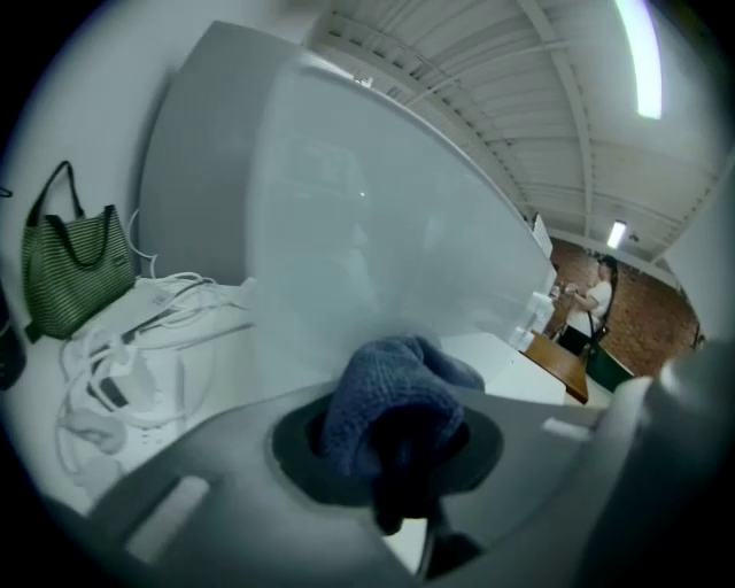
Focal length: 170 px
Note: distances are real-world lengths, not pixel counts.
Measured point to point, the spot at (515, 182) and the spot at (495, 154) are 0.9 metres apart.
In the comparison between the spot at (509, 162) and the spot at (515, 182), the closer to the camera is the spot at (509, 162).
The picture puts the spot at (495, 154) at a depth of 2.0 metres.
